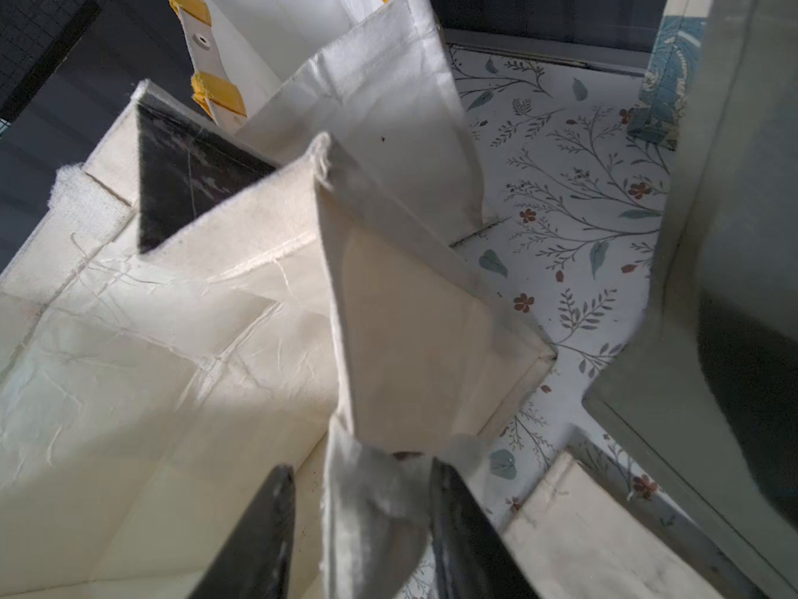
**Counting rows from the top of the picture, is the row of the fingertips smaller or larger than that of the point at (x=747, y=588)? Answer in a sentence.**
The row number is smaller for the fingertips.

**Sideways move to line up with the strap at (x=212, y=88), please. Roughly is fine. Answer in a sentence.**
The horizontal offset in the image from the tool tip to the strap at (x=212, y=88) is 11 cm left.

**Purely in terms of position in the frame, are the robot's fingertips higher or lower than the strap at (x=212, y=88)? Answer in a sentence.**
In the frame, the robot's fingertips appear lower than the strap at (x=212, y=88).

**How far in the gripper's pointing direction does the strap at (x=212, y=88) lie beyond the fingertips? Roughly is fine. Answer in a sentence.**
Measured along the approach axis, the fingertips are short of the strap at (x=212, y=88) by 23 cm.

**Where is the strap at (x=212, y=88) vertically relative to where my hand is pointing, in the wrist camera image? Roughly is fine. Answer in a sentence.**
Relative to where the jaws point in the wrist view, the strap at (x=212, y=88) is 6 cm up.

